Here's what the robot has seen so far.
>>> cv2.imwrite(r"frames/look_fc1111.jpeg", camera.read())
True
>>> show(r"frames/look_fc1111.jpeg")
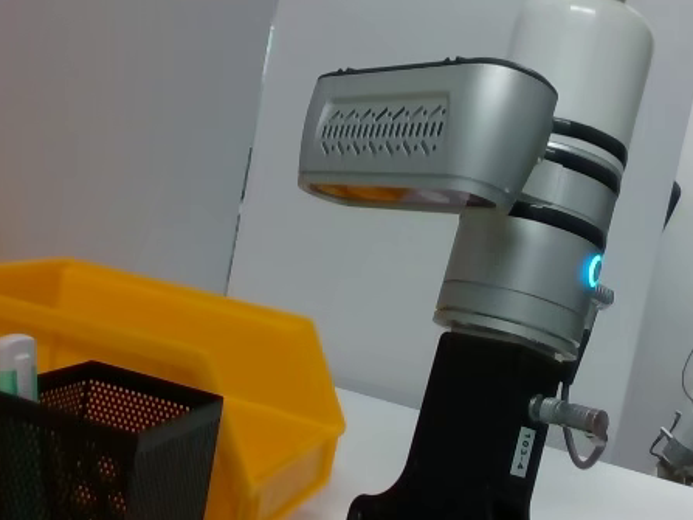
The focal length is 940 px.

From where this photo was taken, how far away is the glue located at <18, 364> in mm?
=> 386 millimeters, roughly.
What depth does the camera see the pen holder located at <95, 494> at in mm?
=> I'd say 365 millimeters.
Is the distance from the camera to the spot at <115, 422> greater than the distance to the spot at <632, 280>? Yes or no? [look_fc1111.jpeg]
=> no
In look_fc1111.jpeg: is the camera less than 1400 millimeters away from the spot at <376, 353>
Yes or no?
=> yes
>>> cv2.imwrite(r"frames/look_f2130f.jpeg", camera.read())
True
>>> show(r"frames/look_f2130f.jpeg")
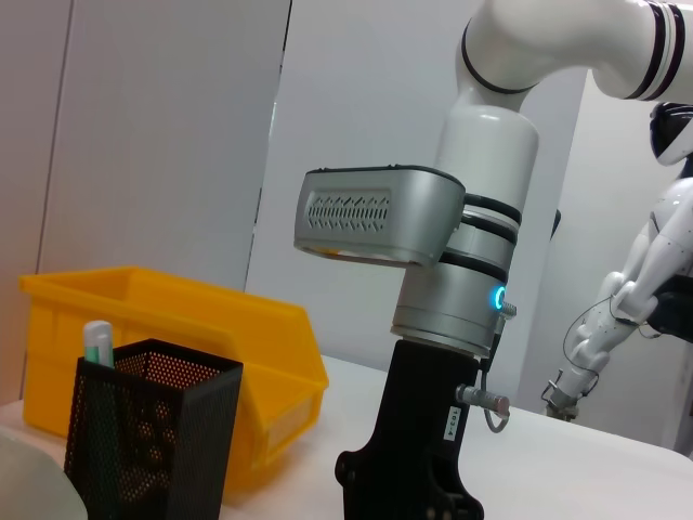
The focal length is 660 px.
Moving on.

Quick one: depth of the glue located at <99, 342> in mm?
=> Roughly 382 millimeters from the viewpoint.
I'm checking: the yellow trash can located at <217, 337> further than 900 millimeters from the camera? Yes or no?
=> no
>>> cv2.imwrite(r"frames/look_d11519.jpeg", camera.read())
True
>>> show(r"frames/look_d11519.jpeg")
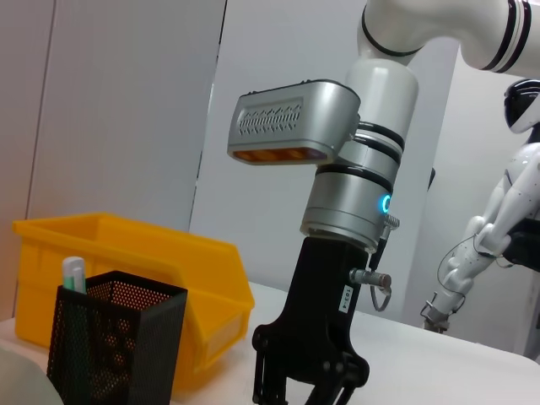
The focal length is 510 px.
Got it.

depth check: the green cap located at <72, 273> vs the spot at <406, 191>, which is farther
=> I think the spot at <406, 191>.
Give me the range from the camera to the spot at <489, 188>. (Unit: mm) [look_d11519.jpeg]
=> About 2396 millimeters.
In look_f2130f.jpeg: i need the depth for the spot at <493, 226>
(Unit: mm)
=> 395 millimeters, roughly.
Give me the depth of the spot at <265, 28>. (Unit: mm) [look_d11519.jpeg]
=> Roughly 887 millimeters.
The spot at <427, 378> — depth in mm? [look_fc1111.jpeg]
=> It's about 905 millimeters away.
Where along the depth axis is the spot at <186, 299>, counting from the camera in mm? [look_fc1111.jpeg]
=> Looks like 595 millimeters.
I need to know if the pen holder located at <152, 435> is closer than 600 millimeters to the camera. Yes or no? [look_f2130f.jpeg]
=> yes
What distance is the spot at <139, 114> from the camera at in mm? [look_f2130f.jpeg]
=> Maybe 645 millimeters.
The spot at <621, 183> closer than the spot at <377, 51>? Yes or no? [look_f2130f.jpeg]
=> no
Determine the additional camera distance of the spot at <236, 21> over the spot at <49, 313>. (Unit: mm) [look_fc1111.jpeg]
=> By about 374 millimeters.
